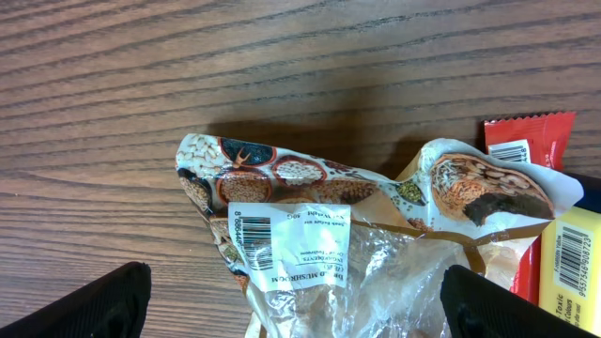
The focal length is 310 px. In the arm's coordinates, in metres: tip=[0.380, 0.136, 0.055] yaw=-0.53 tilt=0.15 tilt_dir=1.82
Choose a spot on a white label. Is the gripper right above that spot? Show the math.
White label: at (281, 245)
Going straight down, the gripper lands at: (304, 235)
Offset right in the image ≈ -0.009 m
Offset up in the image ≈ -0.006 m
Image right, in the arm's axes = (cos(yaw), sin(yaw)) = (cos(-0.53), sin(-0.53)) = (0.863, -0.506)
Image up, in the arm's axes = (-sin(yaw), cos(yaw)) = (0.506, 0.863)
Move = offset right × image right + offset up × image up = -0.009 × (0.863, -0.506) + (-0.006) × (0.506, 0.863) = (-0.011, -0.001) m
Target = tip + move = (0.380, 0.136) + (-0.011, -0.001) = (0.369, 0.135) m
Length of the move = √((-0.011)² + (-0.001)²) = 0.011 m
Lined up (within 0.02 m)? 0.011 < 0.02, so yes
